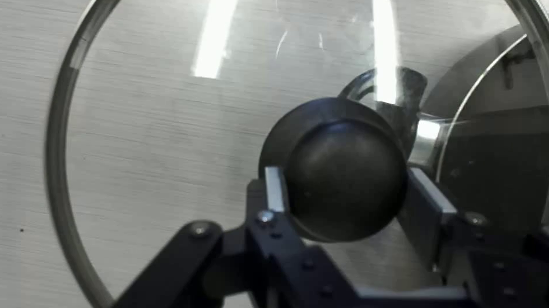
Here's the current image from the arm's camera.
1. Tell me the depth offset from the spot at column 280, row 243 to the spot at column 1, row 284. In millimetres, please. Number only.
290
2. I want to know how far the spot at column 151, row 117 is from the camera. In millimetres, please. Number only.
376
3. Out of the spot at column 336, row 192 and the spot at column 150, row 63, which one is the farther away?
spot at column 150, row 63
4. What is the distance between the camera and the spot at column 538, row 147? In millimetres, please. Number only.
223
5. From the spot at column 280, row 243, how far is the spot at column 151, row 117? In millimetres, please. Number only.
293
6. What depth does the camera see the spot at column 137, row 177 at? In millimetres, please. Number only.
382
7. I need the actual distance from the spot at column 538, row 147 to the spot at column 336, row 192, not the on-screen one. In millimetres, please. Number only.
131
